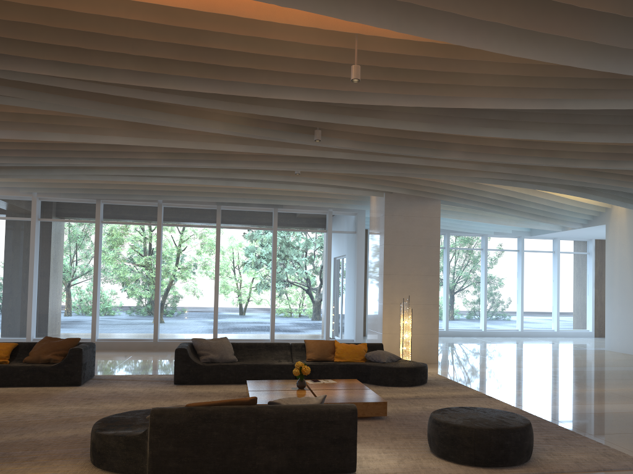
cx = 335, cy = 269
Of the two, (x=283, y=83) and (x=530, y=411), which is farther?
(x=530, y=411)

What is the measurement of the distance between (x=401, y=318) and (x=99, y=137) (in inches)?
239

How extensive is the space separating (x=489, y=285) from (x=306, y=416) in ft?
51.2

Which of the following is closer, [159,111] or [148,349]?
[159,111]

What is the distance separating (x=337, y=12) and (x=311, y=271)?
10.2 meters

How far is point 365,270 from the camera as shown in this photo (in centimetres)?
1794

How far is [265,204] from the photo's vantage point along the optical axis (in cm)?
1347

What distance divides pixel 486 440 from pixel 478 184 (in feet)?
26.1

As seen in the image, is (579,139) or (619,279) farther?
(619,279)

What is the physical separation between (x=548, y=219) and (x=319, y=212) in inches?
251

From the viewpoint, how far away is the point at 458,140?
780 cm

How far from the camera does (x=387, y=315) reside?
37.8 ft

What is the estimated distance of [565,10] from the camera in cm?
431

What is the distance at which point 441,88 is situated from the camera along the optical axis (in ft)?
18.6

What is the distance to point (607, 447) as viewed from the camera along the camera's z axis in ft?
18.2

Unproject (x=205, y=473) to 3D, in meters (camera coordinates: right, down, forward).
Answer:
(-1.02, 1.61, 4.30)

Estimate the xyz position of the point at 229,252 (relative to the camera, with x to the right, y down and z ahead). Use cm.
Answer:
(-263, -41, 1355)

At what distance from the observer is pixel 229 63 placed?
523 cm

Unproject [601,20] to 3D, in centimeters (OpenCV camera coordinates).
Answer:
(214, -200, 441)

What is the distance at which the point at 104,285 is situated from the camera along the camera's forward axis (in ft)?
42.5

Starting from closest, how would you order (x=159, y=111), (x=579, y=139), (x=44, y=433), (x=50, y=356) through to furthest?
1. (x=44, y=433)
2. (x=159, y=111)
3. (x=579, y=139)
4. (x=50, y=356)

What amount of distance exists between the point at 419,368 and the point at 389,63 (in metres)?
5.06

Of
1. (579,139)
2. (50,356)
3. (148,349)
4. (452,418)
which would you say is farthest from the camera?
(148,349)
